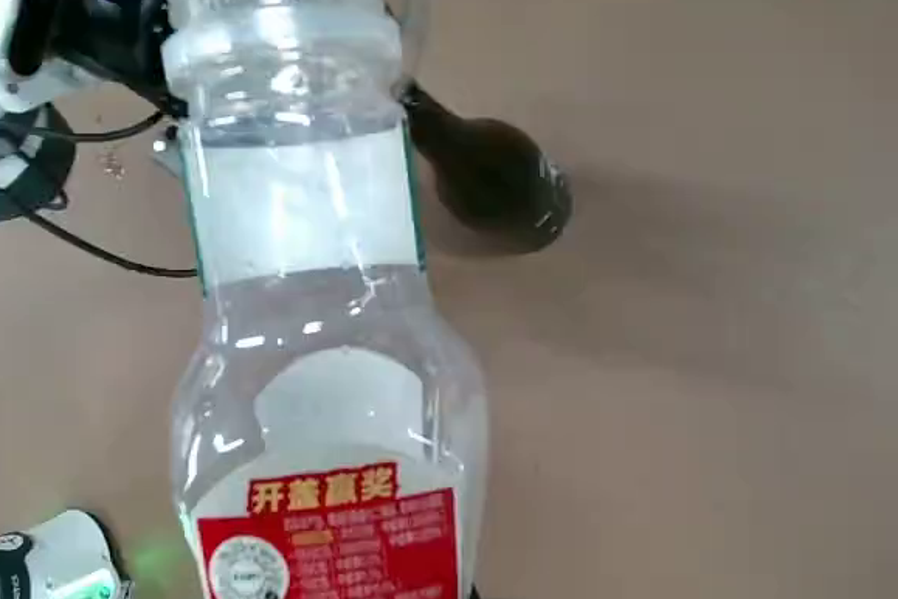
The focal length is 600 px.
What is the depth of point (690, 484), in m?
0.521
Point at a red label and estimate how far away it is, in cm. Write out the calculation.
Location: (324, 590)
Edge pixels: (209, 591), (456, 556)
Size in the image = sqrt((456 - 209)^2 + (591 - 556)^2) = 249 px
Real size ≈ 3.9 cm
Distance = focal length * real size / size in the image = 600 * 3.9 / 249 = 9.4 cm
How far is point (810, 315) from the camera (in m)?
0.482
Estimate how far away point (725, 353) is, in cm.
50.9
